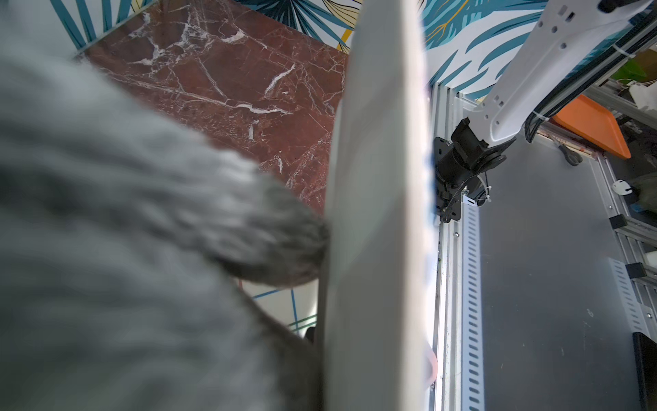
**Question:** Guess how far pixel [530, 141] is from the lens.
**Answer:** 64.9 centimeters.

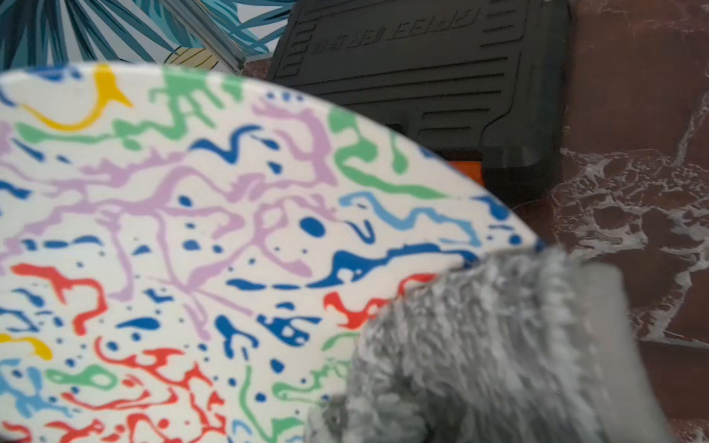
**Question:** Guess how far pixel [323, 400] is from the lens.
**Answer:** 9.9 centimeters.

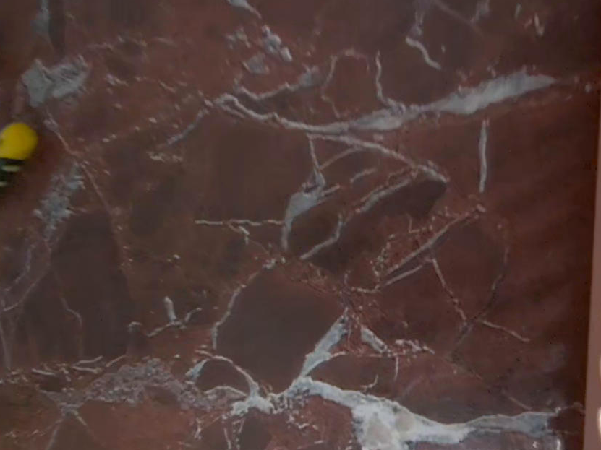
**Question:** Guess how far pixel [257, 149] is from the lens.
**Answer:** 18.0 centimeters.

